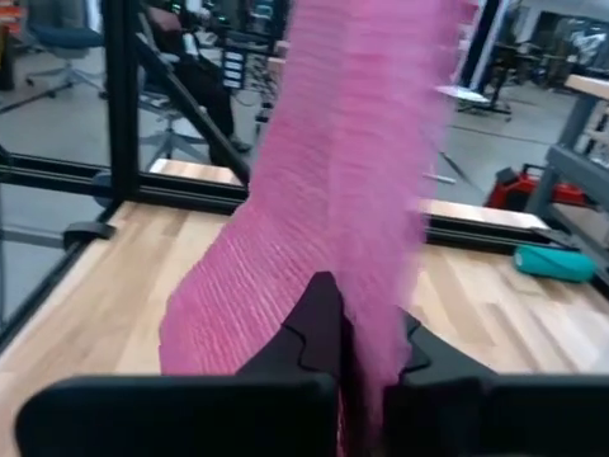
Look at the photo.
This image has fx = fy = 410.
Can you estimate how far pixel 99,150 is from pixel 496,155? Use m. 3.64
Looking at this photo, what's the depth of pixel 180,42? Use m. 2.24
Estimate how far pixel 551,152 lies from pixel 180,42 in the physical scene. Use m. 1.99
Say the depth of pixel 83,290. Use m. 0.43
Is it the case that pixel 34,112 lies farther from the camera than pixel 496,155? no
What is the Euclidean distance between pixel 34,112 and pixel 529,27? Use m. 5.15
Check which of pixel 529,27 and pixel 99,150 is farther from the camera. pixel 529,27
